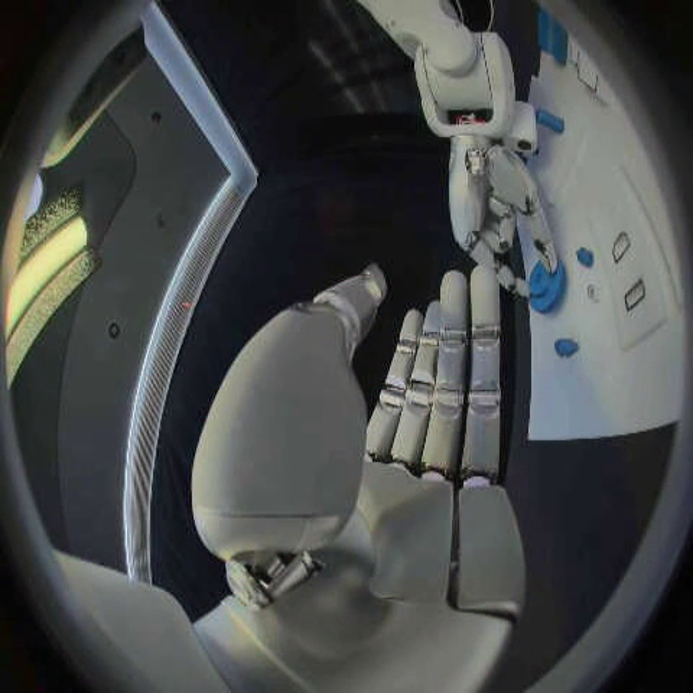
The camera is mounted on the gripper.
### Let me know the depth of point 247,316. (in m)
0.913m.

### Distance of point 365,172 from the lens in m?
1.023m.

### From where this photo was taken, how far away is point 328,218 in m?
0.972m.

